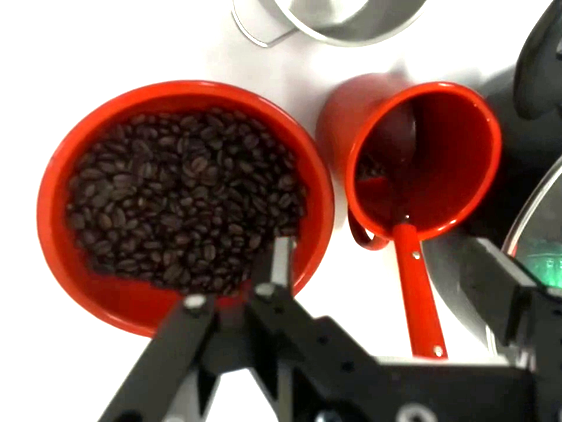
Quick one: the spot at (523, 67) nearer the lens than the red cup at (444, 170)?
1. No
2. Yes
2
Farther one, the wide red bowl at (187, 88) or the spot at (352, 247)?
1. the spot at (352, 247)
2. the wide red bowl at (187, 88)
1
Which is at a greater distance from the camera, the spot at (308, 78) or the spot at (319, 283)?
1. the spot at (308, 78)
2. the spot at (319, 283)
2
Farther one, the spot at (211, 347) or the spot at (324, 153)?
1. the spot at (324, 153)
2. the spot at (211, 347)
1
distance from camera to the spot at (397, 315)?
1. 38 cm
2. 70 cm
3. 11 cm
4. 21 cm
1
